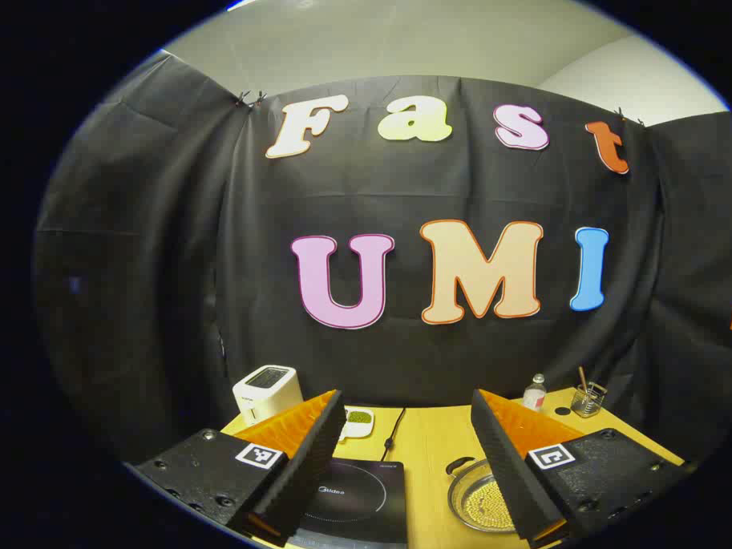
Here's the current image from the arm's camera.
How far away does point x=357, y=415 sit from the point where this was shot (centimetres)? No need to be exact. The range from the camera to point x=357, y=415 is 63 centimetres.
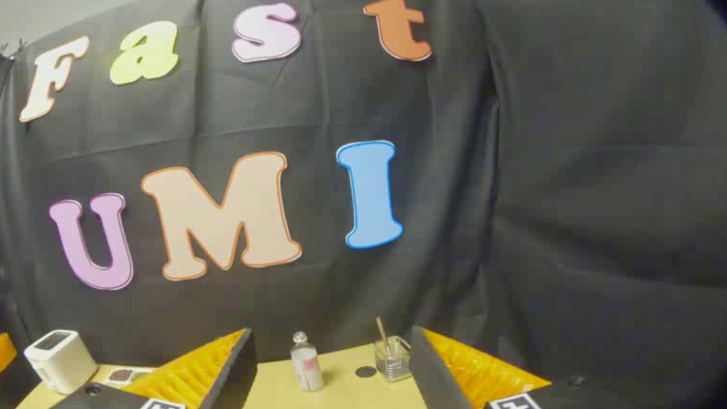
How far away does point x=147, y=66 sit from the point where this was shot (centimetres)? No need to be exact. The range from the camera to point x=147, y=66 is 61 centimetres.
